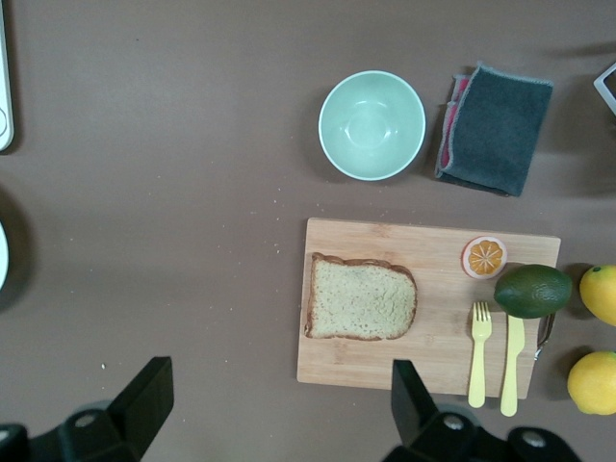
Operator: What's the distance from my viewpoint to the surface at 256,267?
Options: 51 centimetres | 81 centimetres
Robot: 51 centimetres
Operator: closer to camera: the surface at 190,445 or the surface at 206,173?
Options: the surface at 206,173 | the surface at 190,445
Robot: the surface at 206,173
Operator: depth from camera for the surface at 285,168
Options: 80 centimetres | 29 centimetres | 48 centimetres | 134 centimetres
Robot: 48 centimetres
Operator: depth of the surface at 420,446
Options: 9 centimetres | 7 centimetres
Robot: 9 centimetres
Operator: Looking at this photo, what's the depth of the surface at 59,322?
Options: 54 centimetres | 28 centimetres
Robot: 54 centimetres
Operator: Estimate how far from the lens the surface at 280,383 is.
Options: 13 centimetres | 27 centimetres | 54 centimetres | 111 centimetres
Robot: 54 centimetres
